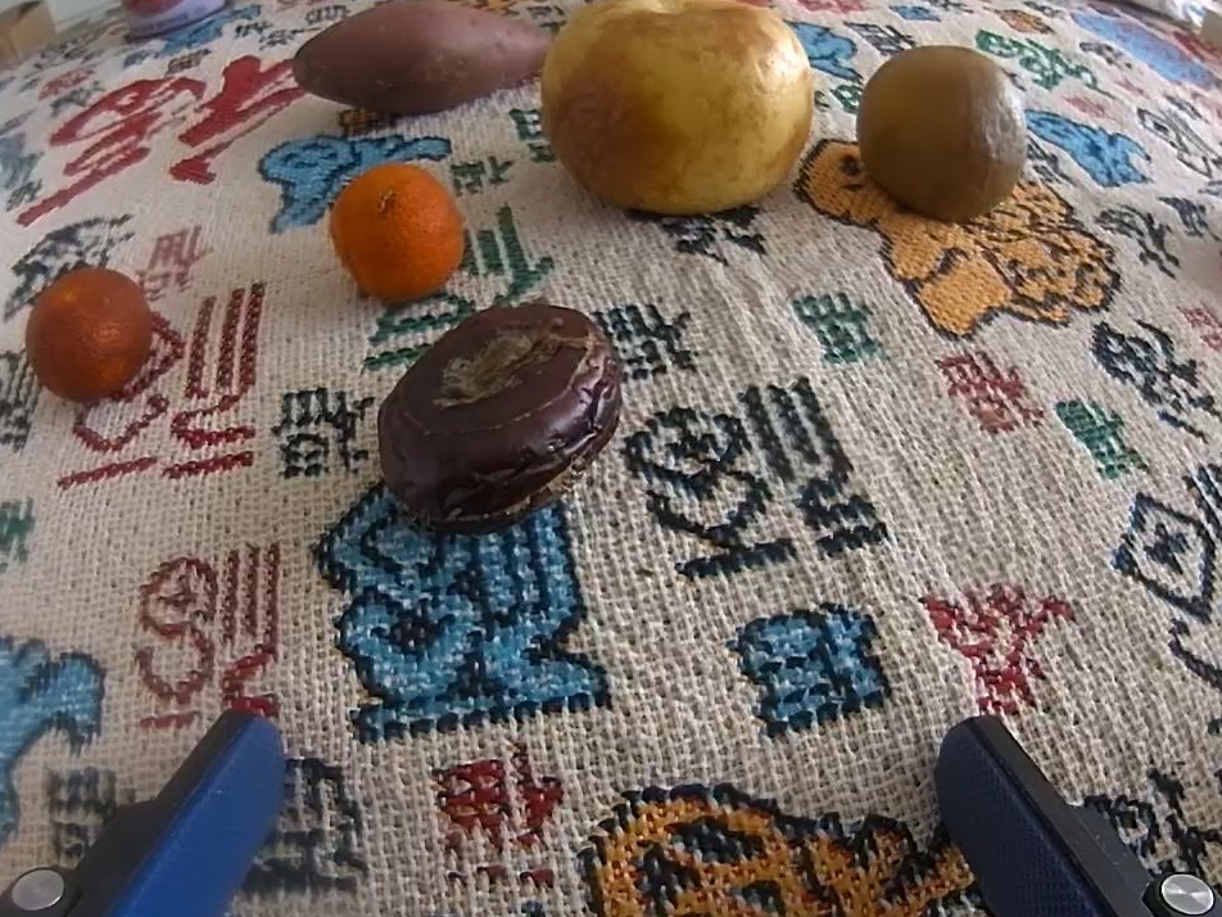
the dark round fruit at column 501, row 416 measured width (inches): 1.6
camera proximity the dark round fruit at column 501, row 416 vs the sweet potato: dark round fruit
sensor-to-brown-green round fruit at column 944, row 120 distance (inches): 6.6
